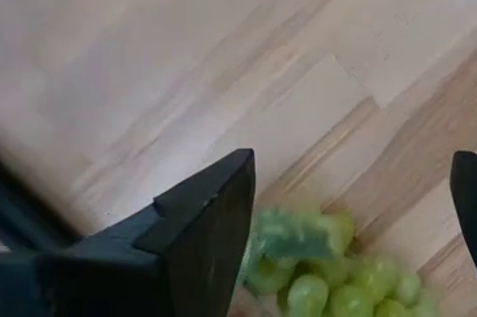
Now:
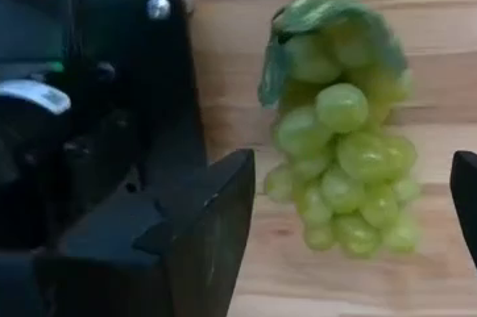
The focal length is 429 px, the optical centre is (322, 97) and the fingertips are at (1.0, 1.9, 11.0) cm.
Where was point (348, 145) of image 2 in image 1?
[336, 308]
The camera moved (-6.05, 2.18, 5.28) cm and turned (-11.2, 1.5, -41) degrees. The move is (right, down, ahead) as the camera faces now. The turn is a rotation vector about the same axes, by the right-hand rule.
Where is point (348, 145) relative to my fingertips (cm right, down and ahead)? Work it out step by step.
Same point in image 1: (336, 308)
Lens distortion: small
Without the rotation = (336, 308) rotated by (11.2, -1.5, 41) degrees = (220, 176)
Shift in x = 220 - 348 = -128 px
Pixels from centre = 220 - 322 = -102 px
Depth = (focal length * move right - pixels from centre * move ahead) / shift = (429 * (-6.05) - (-102) * 5.28) / (-128) = (-2595.45 - (-538.56)) / (-128) = -2056.89 / (-128) = 16.1 cm
Right of the camera = (x - centre x) * depth / focal length = (348 - 322) * 16.1 / 429 = 1.0 cm
Down from the camera = (y - centre y) * depth / focal length = (145 - 97) * 16.1 / 429 = 1.8 cm
From the fingertips = (right, down, depth) - fingertips = (1.0, 1.8, 16.1) - (1.0, 1.9, 11.0) = (0.0, -0.1, 5.1) cm
Between the fingers? no
